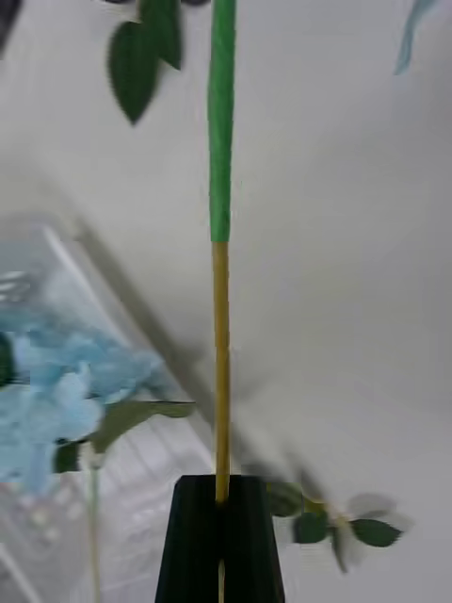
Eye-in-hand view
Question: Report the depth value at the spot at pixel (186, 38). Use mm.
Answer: 294 mm

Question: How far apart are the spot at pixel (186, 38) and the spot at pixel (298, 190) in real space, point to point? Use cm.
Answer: 15 cm

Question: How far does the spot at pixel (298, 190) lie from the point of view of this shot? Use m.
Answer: 0.29 m

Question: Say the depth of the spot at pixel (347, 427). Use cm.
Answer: 33 cm

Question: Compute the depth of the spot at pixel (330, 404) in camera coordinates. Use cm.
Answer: 33 cm

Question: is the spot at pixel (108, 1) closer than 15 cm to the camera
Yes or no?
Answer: no

